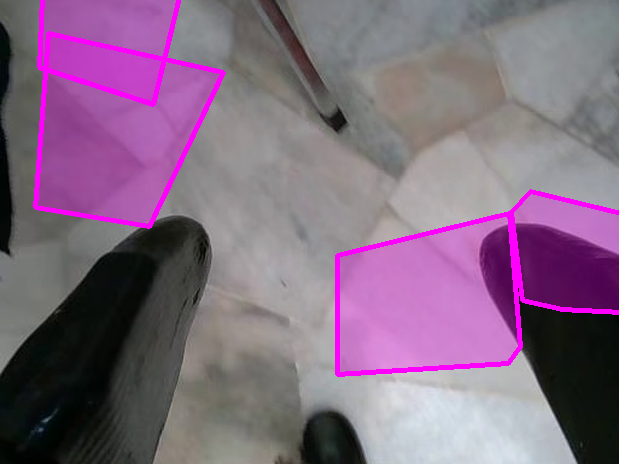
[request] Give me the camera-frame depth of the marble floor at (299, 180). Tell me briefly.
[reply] 69.0 centimetres, roughly.
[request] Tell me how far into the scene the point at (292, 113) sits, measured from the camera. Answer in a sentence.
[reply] It's 71.1 centimetres away.
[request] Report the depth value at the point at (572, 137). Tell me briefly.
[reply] Maybe 68.4 centimetres.
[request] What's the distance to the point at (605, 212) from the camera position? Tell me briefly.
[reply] 66.0 centimetres from the camera.
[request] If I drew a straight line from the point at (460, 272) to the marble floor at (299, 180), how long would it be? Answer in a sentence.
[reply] It comes to 25.3 centimetres.
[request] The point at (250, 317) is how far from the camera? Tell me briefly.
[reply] About 65.7 centimetres.
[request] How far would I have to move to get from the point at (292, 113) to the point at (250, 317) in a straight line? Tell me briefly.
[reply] Close to 30.0 centimetres.
